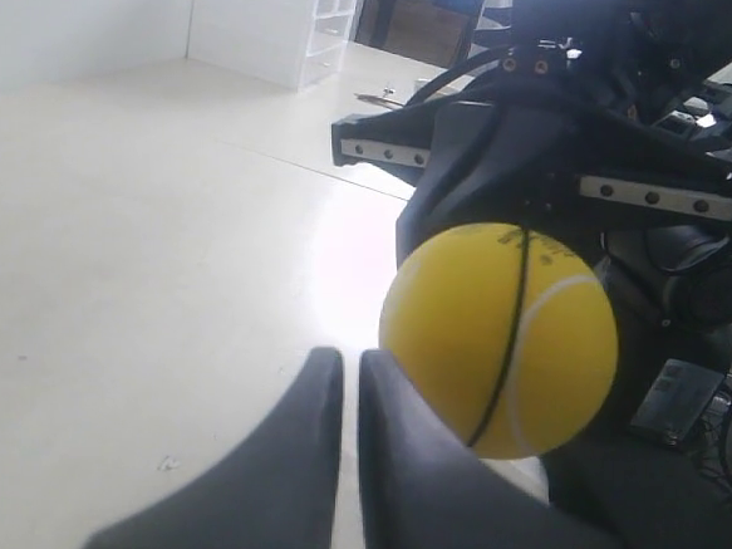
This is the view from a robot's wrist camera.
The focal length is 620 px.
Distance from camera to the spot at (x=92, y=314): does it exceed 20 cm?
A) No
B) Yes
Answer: B
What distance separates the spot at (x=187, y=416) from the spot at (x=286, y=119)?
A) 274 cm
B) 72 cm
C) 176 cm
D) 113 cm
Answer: B
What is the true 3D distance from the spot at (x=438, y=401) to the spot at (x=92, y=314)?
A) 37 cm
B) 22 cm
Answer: A
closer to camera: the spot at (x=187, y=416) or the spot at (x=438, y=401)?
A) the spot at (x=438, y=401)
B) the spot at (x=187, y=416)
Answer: A
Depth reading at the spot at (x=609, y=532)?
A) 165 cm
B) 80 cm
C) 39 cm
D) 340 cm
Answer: C
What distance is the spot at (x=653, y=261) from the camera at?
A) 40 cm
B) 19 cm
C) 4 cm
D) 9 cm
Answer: A
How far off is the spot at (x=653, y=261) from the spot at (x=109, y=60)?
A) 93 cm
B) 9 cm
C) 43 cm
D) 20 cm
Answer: A
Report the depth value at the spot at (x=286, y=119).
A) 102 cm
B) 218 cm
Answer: A
